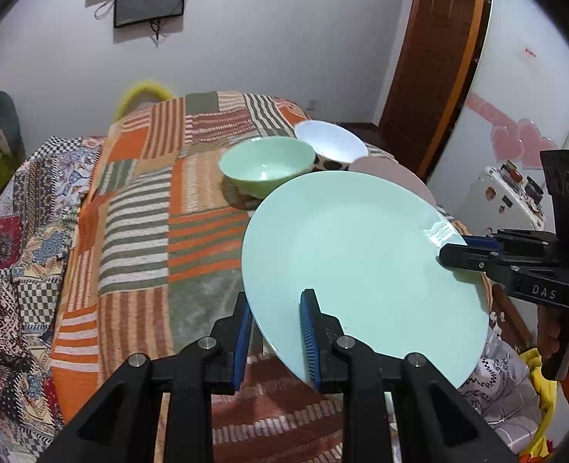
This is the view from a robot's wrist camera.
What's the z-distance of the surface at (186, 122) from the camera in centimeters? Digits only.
62
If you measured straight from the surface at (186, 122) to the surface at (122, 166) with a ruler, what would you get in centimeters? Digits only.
25
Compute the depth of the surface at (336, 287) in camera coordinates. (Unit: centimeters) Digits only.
14
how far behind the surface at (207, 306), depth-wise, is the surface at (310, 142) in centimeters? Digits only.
21
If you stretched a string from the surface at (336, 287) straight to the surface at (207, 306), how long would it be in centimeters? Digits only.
17
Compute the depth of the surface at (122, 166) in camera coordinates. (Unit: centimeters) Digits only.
47
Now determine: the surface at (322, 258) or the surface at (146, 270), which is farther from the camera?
surface at (146, 270)
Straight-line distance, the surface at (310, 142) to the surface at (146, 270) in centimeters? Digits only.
38
